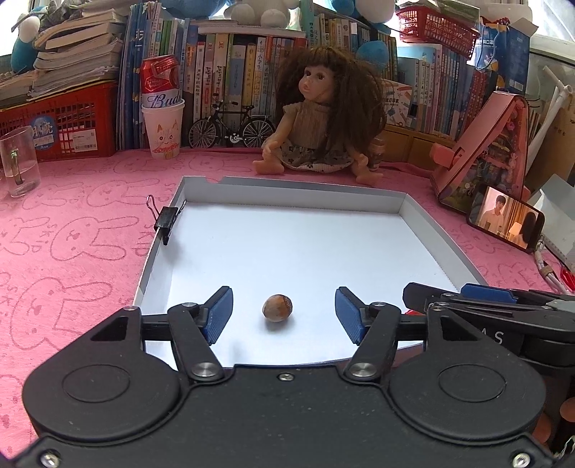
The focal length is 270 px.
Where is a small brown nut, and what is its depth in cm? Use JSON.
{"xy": [277, 307], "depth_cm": 18.1}
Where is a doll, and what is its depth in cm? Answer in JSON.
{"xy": [323, 108], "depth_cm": 40.6}
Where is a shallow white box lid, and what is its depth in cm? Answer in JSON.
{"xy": [295, 189], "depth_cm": 32.3}
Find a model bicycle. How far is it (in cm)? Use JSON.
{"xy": [232, 126], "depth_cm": 48.7}
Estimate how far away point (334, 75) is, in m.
0.365
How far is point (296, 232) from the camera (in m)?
0.290
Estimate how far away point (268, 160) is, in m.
0.406
